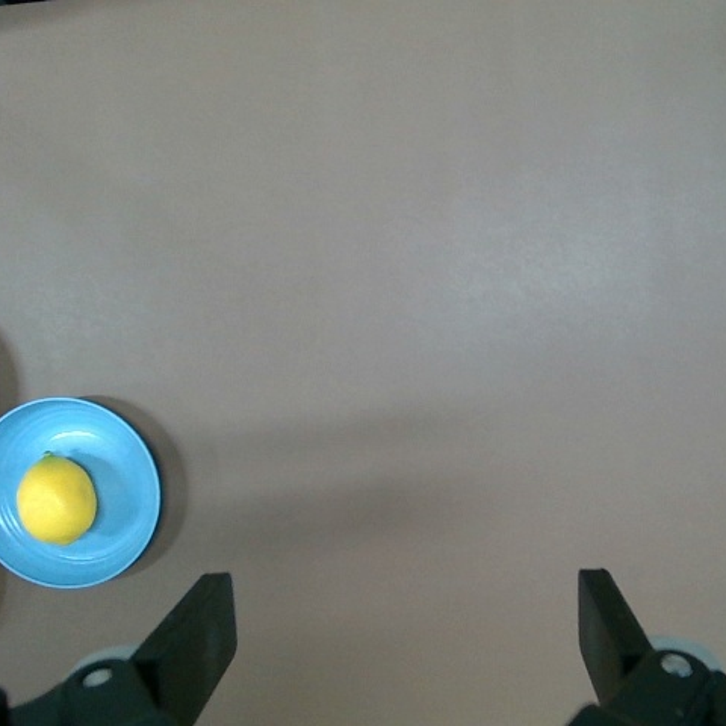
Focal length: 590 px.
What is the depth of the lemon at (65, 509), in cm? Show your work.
True span ≈ 7.9 cm
Opposite edges: (27, 471), (86, 530)
Span in pixels = √((86 − 27)² + (530 − 471)²) = 83 px
Distance from the camera = focal length × true span ÷ span in pixels = 590 × 7.9 ÷ 83 = 56.2 cm
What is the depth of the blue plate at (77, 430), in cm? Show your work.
True span ≈ 19.9 cm
Opposite edges: (64, 398), (64, 587)
Span in pixels = 587 − 398 = 189 px
Distance from the camera = focal length × true span ÷ span in pixels = 590 × 19.9 ÷ 189 = 62.1 cm
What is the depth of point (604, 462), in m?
0.606
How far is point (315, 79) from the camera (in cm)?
58.9
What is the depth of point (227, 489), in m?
0.617
